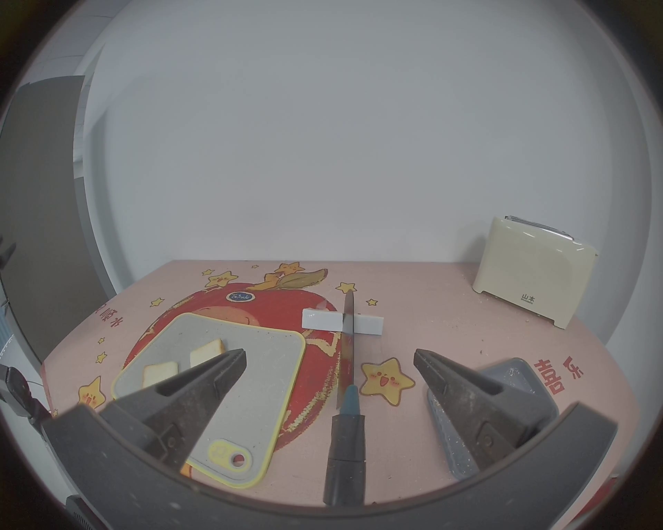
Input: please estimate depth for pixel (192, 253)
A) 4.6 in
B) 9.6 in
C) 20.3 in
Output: C
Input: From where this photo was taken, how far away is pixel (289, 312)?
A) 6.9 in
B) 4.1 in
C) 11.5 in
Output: C
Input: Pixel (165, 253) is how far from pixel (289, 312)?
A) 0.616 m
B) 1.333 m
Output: A
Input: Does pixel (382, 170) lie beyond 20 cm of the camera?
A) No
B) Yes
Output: B
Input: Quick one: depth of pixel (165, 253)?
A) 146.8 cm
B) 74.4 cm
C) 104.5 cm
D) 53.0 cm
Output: D
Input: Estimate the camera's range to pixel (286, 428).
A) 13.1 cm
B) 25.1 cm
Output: A
